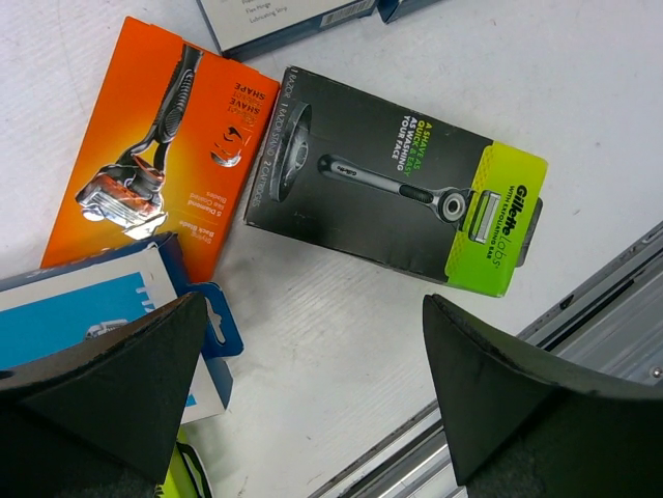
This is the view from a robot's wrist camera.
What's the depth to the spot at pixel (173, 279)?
22.8 centimeters
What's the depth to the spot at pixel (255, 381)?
30.9 centimeters
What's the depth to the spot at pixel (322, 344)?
31.5 centimeters
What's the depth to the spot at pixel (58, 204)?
27.0 centimeters
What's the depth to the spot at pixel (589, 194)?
33.8 centimeters
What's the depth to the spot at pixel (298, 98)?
23.5 centimeters
